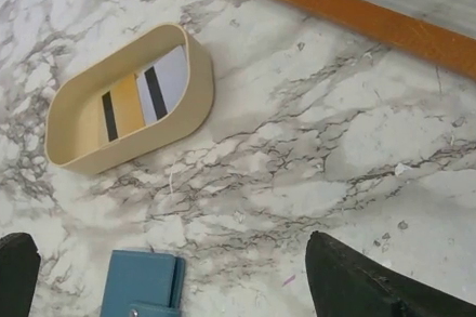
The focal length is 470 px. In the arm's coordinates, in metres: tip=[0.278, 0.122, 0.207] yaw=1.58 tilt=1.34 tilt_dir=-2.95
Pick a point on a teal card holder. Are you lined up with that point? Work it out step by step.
Teal card holder: at (140, 311)
Where the gripper would land if lowered straight down: (369, 311)
Gap right in the picture ≈ -0.174 m
Gap up in the picture ≈ 0.015 m
Picture right, in the arm's axes = (cos(yaw), sin(yaw)) = (cos(1.58), sin(1.58)) = (-0.009, 1.000)
Picture up, in the arm's axes = (-sin(yaw), cos(yaw)) = (-1.000, -0.009)
Move = gap right × picture right + gap up × picture up = -0.174 × (-0.009, 1.000) + 0.015 × (-1.000, -0.009) = (-0.013, -0.174) m
Goal = tip + move = (0.278, 0.122) + (-0.013, -0.174) = (0.265, -0.052) m
Distance to move = √((-0.013)² + (-0.174)²) = 0.174 m
Lined up (within 0.02 m)? 0.174 ≥ 0.02, so no
